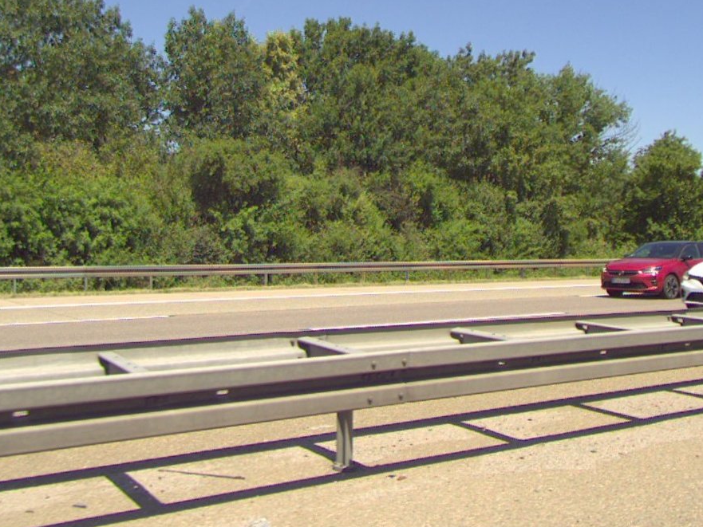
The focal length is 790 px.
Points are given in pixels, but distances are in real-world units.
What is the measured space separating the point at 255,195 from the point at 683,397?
74.4ft

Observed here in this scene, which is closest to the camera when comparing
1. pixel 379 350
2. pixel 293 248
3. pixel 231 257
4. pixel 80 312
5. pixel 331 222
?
pixel 379 350

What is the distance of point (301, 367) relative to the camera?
4.15 m

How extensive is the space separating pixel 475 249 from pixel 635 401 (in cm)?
2843

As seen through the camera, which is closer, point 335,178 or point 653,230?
point 335,178

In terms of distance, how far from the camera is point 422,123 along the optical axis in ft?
122

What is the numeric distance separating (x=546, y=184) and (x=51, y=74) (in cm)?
2558

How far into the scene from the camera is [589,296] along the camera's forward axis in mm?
18872

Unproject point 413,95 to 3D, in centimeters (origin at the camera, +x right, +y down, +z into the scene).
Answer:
(302, -793, 3863)

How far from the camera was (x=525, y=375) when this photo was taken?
17.3 feet

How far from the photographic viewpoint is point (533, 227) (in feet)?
121

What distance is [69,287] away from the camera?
20.9 metres

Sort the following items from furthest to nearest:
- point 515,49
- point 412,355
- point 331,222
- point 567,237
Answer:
point 515,49, point 567,237, point 331,222, point 412,355

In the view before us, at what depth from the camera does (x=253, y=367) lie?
3949 millimetres

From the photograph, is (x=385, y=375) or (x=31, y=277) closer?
(x=385, y=375)

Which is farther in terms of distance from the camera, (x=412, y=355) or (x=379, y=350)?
(x=379, y=350)

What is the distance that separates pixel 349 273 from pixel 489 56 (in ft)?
95.6

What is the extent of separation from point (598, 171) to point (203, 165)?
36938mm

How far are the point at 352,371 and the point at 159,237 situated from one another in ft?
76.1

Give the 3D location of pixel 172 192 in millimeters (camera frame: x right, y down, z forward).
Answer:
(-6312, -2414, 27211)

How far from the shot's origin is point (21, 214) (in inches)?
876

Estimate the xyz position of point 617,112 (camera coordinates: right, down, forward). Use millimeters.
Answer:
(19071, -10545, 58729)

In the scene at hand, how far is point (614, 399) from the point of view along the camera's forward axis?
22.7ft
